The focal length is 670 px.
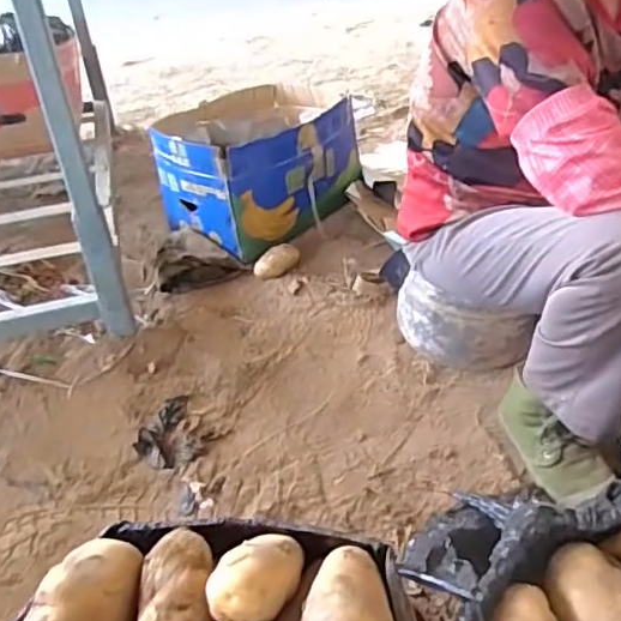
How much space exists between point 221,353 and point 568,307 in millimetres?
687

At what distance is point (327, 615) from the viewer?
541 mm

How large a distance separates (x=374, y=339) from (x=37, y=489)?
628 millimetres

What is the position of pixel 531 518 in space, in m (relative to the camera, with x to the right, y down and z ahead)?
(0.215, 0.201, 0.659)

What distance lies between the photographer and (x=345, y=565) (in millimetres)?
586

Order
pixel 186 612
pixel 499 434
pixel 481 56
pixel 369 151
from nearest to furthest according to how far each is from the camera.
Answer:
pixel 186 612 → pixel 481 56 → pixel 499 434 → pixel 369 151

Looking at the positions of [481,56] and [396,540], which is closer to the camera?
[481,56]

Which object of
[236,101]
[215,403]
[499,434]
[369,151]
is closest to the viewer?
[499,434]

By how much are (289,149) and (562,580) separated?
41.41 inches

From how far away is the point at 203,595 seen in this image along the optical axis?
23.42 inches

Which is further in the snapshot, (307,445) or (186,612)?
(307,445)

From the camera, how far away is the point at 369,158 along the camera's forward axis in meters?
1.939

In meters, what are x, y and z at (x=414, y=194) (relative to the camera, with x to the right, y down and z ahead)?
(0.160, -0.179, 1.013)

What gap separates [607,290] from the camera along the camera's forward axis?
2.363ft

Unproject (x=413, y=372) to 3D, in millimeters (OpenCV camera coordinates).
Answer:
(187, 110, 1218)

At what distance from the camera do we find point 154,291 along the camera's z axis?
4.845 feet

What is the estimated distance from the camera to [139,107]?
2516 mm

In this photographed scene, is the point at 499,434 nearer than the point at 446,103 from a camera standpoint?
No

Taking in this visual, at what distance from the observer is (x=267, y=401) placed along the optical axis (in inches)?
46.75

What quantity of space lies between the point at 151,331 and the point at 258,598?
0.812 m

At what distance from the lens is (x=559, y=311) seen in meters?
0.803

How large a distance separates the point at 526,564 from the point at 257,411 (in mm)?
607

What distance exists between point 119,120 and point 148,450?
164.9 centimetres
